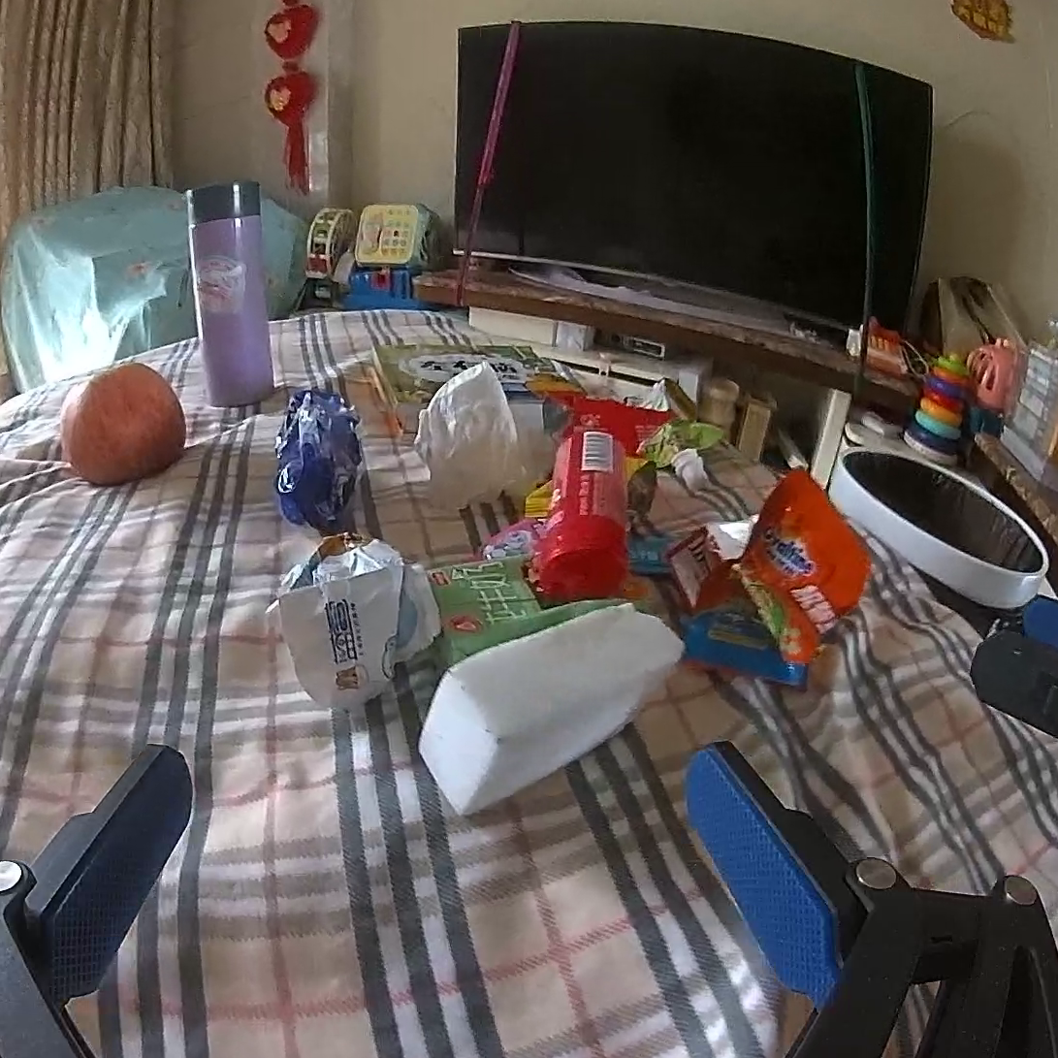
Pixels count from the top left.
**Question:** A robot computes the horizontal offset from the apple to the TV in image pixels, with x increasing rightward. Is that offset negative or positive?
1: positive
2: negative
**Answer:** 1

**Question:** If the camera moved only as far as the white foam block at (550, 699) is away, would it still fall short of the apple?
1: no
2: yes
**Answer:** 2

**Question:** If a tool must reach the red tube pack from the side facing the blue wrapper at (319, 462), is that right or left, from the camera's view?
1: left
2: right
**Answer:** 1

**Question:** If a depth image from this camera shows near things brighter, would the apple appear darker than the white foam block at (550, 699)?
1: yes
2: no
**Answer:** 1

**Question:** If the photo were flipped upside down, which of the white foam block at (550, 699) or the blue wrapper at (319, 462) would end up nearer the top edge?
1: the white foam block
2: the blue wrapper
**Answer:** 1

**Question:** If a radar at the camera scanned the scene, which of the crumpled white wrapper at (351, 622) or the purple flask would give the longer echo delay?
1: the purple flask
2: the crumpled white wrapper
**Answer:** 1

